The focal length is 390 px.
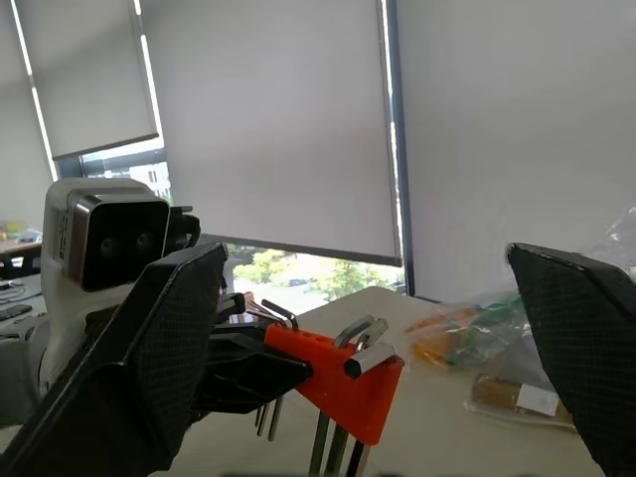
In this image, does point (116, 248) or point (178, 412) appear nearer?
point (178, 412)

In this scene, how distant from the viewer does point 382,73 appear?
94.1 centimetres

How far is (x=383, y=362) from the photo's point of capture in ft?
0.444

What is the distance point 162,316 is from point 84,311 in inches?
5.08

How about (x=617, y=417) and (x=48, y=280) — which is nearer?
(x=617, y=417)

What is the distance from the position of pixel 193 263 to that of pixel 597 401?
3.20 inches

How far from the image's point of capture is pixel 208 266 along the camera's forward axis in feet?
0.295

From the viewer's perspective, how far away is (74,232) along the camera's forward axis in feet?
0.520

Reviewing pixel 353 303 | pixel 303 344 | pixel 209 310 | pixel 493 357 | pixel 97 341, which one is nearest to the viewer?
pixel 97 341

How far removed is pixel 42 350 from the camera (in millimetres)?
188

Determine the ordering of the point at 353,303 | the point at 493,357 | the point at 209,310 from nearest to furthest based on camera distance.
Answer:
the point at 209,310, the point at 493,357, the point at 353,303

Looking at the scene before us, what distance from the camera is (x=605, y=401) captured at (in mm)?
69

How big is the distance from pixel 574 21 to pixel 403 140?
389mm

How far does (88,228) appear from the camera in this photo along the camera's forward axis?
6.15 inches

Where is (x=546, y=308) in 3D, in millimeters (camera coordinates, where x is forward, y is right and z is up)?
(87, 52, -16)

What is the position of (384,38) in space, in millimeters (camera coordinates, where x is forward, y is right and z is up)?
(909, 166, 467)

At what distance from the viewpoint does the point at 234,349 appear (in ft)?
0.487

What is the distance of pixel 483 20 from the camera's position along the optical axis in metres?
0.762

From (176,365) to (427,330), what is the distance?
0.538 meters

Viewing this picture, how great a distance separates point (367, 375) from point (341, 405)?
0.016 meters

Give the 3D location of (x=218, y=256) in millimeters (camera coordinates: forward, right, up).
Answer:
(97, -23, -5)

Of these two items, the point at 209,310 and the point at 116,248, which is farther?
the point at 116,248

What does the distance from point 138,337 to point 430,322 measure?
1.805 ft
